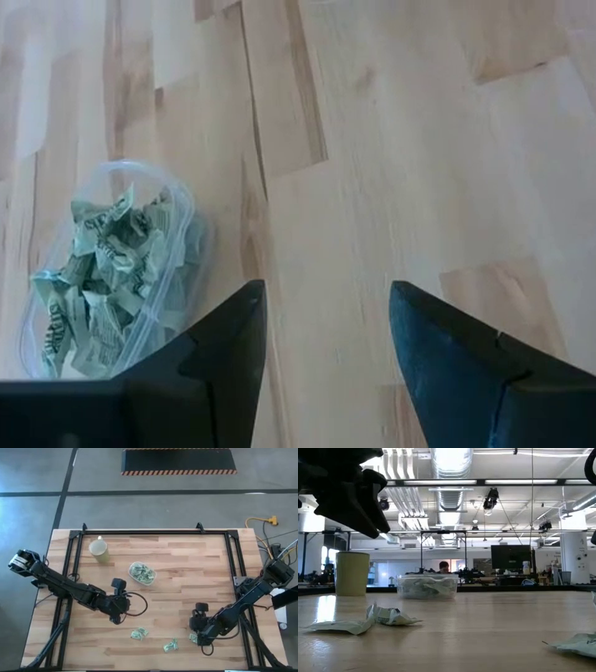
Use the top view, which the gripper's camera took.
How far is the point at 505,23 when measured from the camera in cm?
21.5

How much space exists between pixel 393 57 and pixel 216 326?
21.3 cm

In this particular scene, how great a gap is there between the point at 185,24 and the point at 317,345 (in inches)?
10.64

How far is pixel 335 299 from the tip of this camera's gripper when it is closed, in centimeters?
11.0

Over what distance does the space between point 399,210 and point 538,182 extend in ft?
0.216

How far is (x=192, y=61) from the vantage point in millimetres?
310

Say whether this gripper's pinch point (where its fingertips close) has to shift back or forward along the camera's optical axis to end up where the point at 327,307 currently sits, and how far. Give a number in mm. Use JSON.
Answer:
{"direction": "forward", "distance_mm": 108}

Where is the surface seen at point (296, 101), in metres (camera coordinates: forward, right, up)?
(0.259, 0.000, 0.079)

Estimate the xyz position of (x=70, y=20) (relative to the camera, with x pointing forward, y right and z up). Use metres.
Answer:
(0.397, -0.228, 0.203)

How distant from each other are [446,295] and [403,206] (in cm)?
5.1

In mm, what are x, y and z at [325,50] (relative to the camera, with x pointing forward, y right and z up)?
(260, 18, 112)

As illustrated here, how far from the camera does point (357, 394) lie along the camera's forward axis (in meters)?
0.200

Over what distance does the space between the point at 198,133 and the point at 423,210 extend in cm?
16.8

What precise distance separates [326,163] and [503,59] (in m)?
0.107

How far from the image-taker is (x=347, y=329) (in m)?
0.211

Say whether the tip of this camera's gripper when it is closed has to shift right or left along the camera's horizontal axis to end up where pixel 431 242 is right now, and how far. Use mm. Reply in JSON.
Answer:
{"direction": "right", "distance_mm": 59}

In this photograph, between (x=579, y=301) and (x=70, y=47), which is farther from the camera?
(x=70, y=47)

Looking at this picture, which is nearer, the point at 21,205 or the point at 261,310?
the point at 261,310

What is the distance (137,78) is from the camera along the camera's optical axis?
33.3 cm

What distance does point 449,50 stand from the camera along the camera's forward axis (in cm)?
22.5

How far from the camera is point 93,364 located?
225 millimetres

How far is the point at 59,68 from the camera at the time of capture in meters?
0.386

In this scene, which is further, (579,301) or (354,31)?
(354,31)

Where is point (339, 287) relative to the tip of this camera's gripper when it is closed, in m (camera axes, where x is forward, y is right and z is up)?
(0.108, 0.014, -0.015)

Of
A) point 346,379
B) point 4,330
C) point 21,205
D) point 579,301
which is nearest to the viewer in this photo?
point 579,301

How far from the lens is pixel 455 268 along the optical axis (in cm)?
19.6

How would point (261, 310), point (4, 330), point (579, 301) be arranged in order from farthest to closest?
point (4, 330)
point (579, 301)
point (261, 310)
